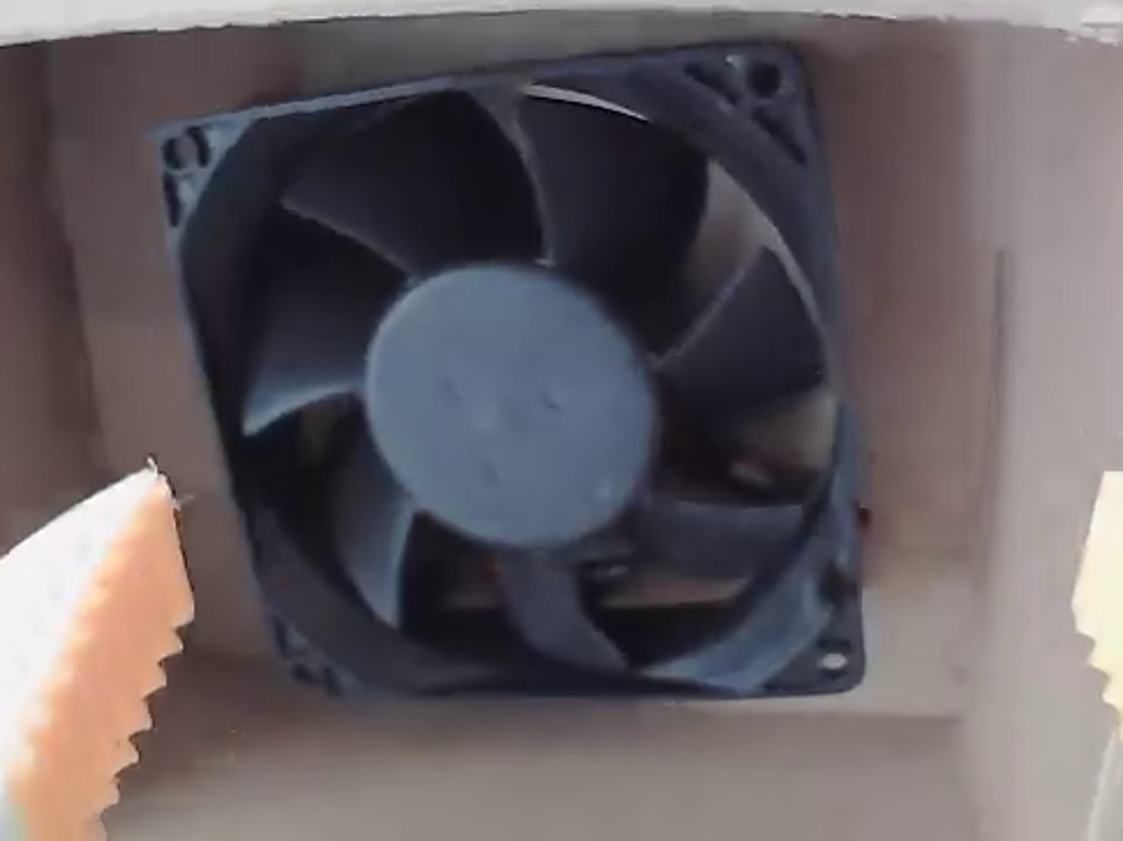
Operator: If I'm looking through this camera, how far away is the cooling fan, in m?
Robot: 0.175 meters
Operator: Do you know how wide the cooling fan is, in m?
Robot: 0.092 meters
